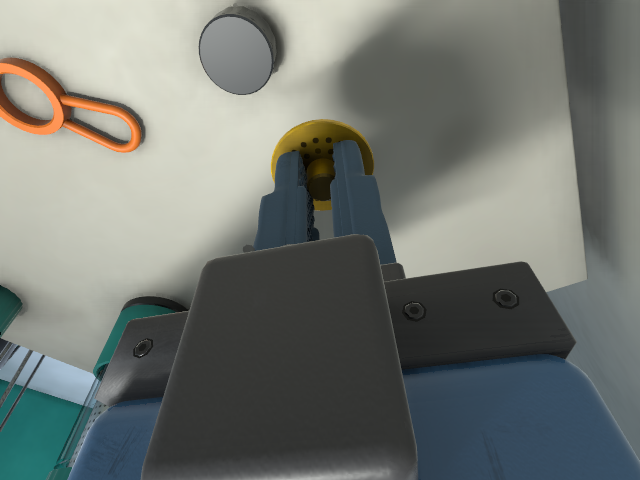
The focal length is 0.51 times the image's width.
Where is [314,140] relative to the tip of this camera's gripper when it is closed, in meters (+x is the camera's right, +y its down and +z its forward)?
(-0.004, -0.012, -0.009)

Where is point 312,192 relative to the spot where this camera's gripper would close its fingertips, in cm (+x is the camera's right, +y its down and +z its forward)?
(-0.4, 1.0, -0.7)

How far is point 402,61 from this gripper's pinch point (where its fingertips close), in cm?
10.0

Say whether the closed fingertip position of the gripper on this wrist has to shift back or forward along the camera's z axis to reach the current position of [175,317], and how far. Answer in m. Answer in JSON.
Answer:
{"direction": "back", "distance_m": 0.074}

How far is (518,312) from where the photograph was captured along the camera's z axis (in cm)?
6.3

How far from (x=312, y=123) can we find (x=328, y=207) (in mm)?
46

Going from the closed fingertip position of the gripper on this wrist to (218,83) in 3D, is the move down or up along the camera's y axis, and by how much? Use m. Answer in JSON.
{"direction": "up", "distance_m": 0.055}

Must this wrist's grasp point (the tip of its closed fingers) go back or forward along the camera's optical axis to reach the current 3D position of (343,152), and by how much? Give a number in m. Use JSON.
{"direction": "back", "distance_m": 0.020}

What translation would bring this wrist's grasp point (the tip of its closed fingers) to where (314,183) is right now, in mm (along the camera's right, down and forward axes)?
(-4, 7, -10)

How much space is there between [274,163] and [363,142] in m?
0.041

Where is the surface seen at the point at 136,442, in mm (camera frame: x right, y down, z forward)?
(-33, 37, 61)

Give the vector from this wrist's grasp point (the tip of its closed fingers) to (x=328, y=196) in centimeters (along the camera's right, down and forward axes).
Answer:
(0.3, 1.2, -0.5)

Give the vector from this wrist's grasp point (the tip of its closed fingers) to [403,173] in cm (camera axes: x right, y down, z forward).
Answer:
(6.2, -1.9, 9.9)

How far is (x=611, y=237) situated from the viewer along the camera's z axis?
0.303 metres

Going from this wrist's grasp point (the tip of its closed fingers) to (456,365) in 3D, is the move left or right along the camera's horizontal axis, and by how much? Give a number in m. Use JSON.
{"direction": "right", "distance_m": 0.024}

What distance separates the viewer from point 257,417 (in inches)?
1.52

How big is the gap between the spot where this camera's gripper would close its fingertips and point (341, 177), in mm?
32

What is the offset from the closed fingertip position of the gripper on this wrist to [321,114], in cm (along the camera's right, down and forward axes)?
(0.0, -5.2, 6.6)

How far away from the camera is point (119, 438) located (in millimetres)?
62

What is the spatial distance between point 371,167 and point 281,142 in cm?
4.3
